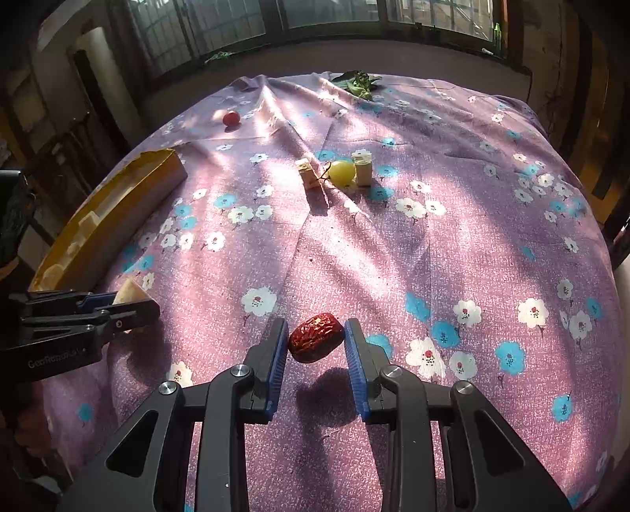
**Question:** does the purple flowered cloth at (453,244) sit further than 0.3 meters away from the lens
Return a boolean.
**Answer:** false

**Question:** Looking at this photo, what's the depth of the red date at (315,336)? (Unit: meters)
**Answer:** about 0.11 meters

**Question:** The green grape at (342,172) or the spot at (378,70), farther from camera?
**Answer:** the spot at (378,70)

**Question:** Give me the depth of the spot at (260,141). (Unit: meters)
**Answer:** about 0.30 meters

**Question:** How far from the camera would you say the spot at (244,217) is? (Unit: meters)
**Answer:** about 0.21 meters

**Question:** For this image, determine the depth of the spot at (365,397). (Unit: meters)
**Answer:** about 0.07 meters

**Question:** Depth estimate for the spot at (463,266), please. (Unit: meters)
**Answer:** about 0.15 meters

